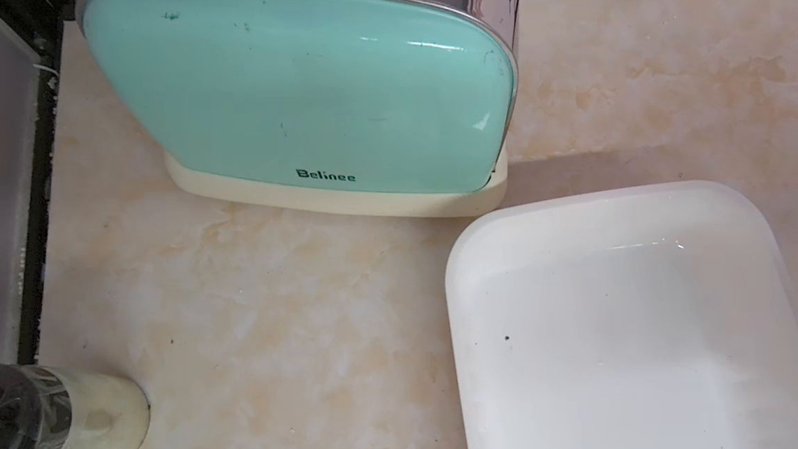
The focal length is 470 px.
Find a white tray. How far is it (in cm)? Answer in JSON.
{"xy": [646, 405], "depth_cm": 37.7}
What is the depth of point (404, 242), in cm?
39.6
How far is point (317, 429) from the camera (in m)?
0.356
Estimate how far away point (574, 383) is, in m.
0.377
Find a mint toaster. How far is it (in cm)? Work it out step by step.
Location: (320, 88)
Endpoints: (91, 51), (513, 51)
Apparent span = 513 - 91 = 422 px
True span: about 22.3 cm
Distance = focal length * true span / apparent span = 470 * 22.3 / 422 = 24.8 cm
